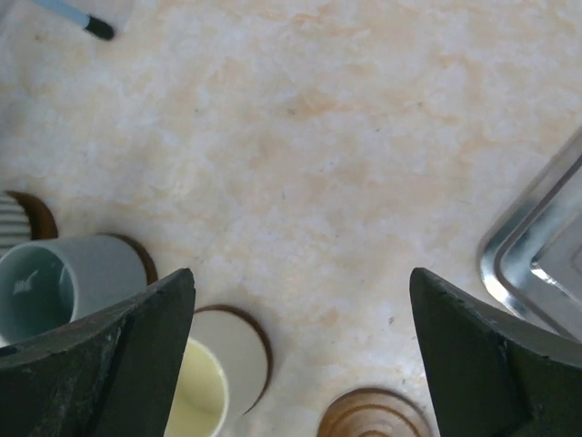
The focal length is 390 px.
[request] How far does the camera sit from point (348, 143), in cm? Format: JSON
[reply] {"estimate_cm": 38.0}
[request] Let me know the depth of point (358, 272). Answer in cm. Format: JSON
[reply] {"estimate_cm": 37.0}
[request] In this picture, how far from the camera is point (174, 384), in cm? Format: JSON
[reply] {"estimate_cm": 12.6}
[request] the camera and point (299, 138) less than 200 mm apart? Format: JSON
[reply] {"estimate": false}
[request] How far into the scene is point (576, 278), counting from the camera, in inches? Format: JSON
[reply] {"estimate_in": 13.0}
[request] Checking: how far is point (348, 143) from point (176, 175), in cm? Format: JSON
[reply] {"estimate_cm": 17.9}
